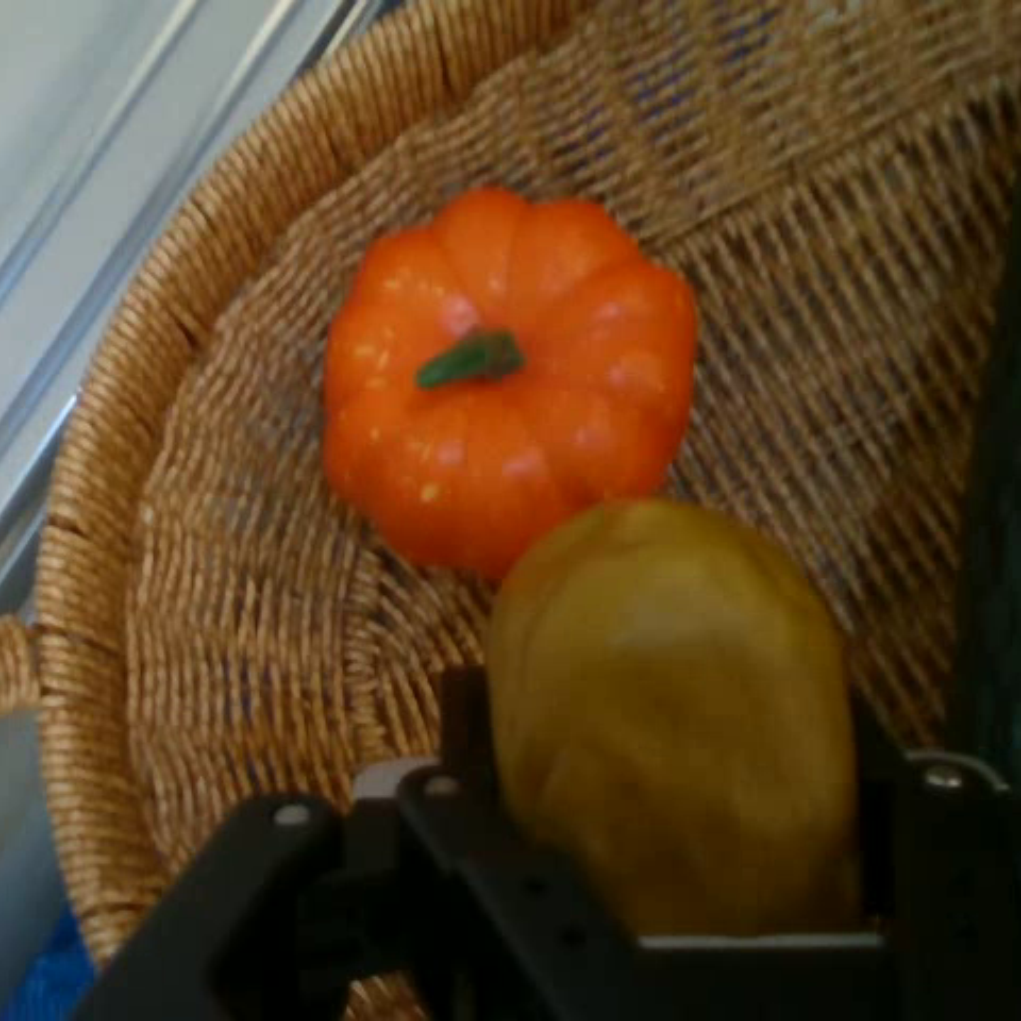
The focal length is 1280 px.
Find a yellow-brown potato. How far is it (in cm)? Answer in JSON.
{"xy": [664, 713], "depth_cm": 13.4}
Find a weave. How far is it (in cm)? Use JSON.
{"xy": [211, 617], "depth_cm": 28.6}
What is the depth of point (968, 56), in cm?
30.0
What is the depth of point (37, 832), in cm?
34.4
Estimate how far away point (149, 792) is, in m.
0.265
